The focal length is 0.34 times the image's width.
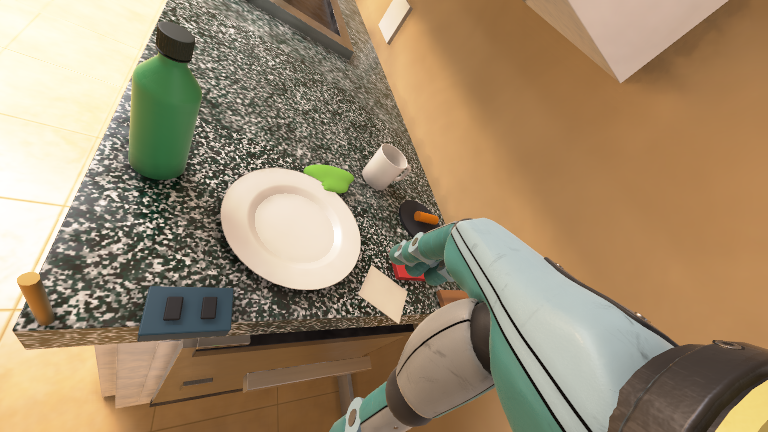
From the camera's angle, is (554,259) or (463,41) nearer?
(554,259)

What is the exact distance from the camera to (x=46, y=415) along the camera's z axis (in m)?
0.801

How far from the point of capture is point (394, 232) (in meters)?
0.698

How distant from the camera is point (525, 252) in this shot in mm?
103

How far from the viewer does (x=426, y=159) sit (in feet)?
3.736

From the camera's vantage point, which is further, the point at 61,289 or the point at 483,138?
the point at 483,138

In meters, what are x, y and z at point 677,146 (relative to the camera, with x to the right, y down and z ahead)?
(0.586, -0.139, 0.563)

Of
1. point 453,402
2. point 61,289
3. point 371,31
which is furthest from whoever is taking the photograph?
point 371,31

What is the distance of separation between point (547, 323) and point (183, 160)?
0.510m

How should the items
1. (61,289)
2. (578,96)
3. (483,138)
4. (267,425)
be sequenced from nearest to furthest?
(61,289), (578,96), (483,138), (267,425)

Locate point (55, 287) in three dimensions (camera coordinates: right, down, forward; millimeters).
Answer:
(-352, 77, 302)

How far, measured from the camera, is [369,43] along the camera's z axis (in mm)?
1445

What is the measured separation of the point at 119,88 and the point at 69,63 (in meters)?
0.211

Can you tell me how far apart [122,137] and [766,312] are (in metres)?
1.046

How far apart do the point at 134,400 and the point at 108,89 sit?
1.531 metres

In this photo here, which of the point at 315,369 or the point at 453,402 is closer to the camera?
the point at 453,402

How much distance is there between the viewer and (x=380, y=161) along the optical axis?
2.284ft

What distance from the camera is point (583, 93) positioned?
2.355 ft

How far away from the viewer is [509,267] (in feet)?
0.310

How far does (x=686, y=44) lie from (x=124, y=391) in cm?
148.4

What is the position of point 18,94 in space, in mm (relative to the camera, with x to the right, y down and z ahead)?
(-1566, -521, 1209)

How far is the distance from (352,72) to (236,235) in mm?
899

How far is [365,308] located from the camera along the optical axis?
52.1 centimetres
